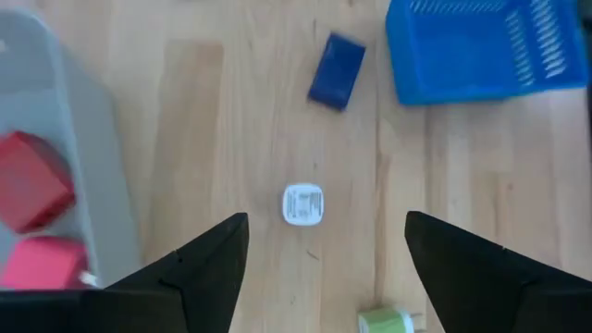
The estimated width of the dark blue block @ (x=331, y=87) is 3.3 cm.
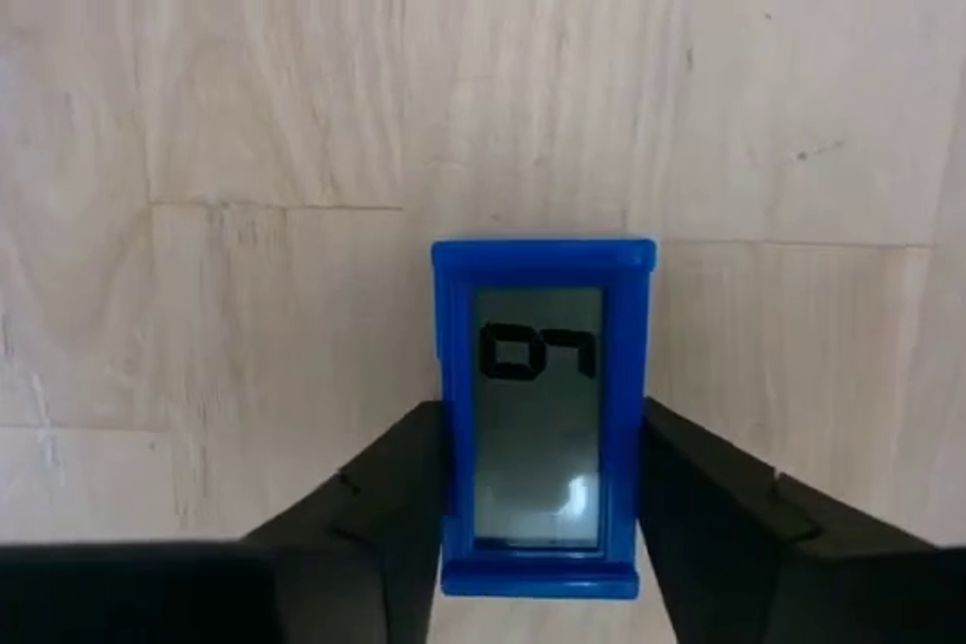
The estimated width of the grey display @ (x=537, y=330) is 2.1 cm.
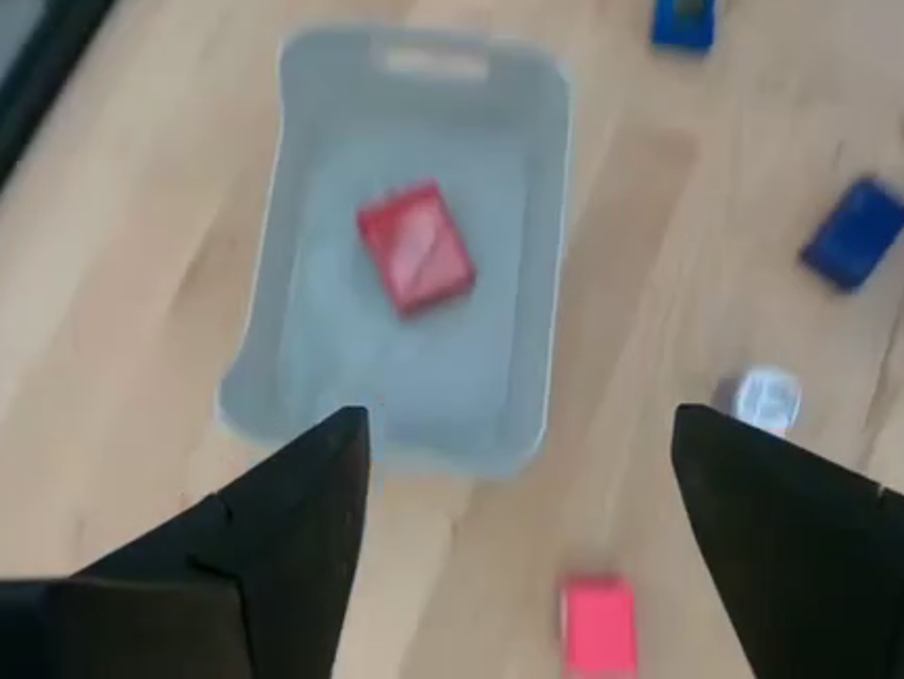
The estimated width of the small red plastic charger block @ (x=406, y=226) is 4.4 cm.
